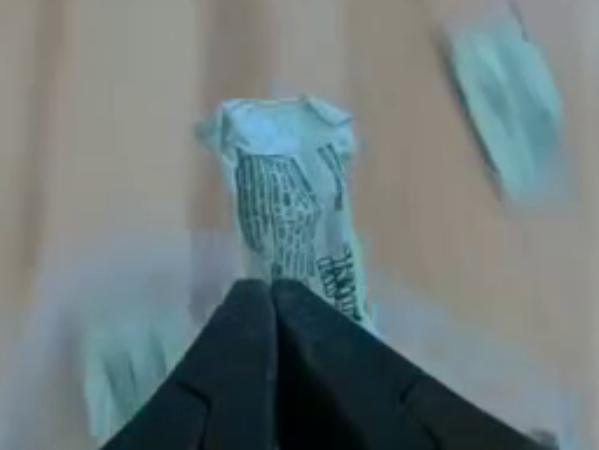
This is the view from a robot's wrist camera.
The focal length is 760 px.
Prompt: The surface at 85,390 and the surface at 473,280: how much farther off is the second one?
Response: I'd say 0.052 m.

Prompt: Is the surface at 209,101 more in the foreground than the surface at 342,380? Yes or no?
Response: no

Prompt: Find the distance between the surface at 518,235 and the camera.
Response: The camera is 0.257 m from the surface at 518,235.

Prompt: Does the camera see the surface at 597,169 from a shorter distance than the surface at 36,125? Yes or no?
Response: no

